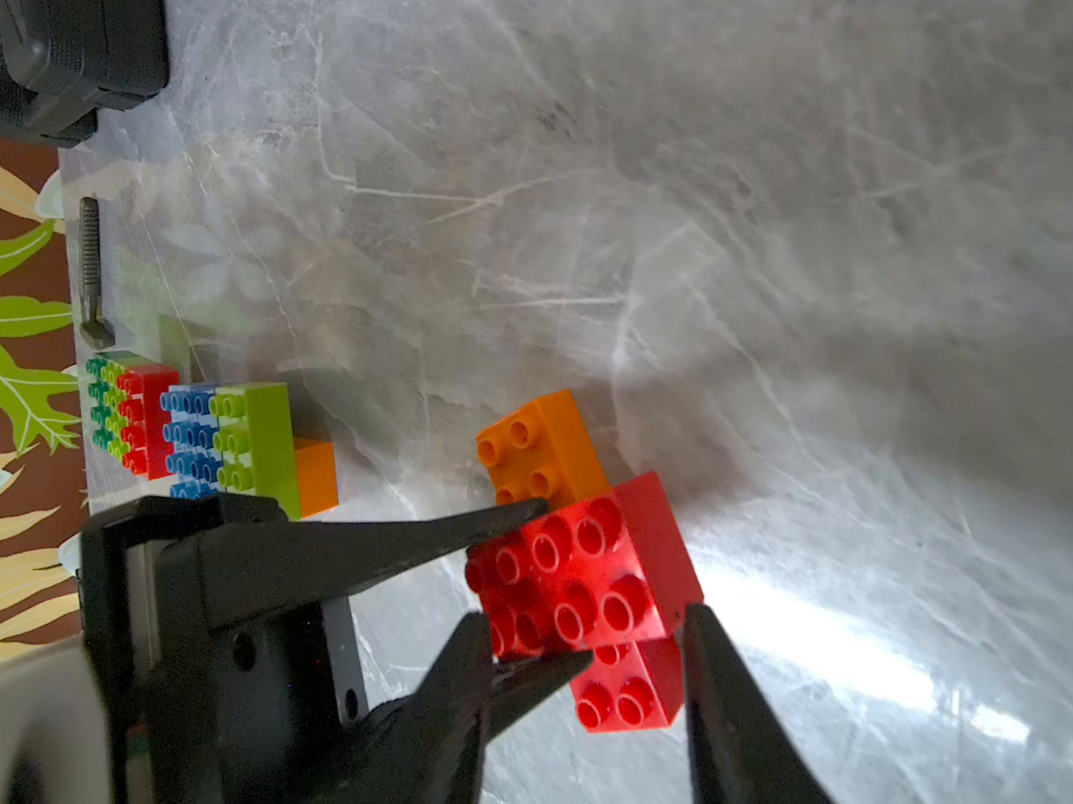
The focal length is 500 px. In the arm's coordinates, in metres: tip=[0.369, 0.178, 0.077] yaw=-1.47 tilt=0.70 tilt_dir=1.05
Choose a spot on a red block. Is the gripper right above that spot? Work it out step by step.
Red block: at (590, 579)
Going straight down, the gripper lands at: (635, 582)
Gap right in the image ≈ -0.012 m
Gap up in the image ≈ -0.003 m
Image right, in the arm's axes = (cos(yaw), sin(yaw)) = (cos(-1.47), sin(-1.47)) = (0.101, -0.995)
Image up, in the arm's axes = (-sin(yaw), cos(yaw)) = (0.995, 0.101)
Move = gap right × image right + gap up × image up = -0.012 × (0.101, -0.995) + (-0.003) × (0.995, 0.101) = (-0.004, 0.012) m
Target = tip + move = (0.369, 0.178) + (-0.004, 0.012) = (0.365, 0.190) m
Distance to move = √((-0.004)² + 0.012²) = 0.013 m
Lined up (within 0.02 m)? 0.013 < 0.02, so yes
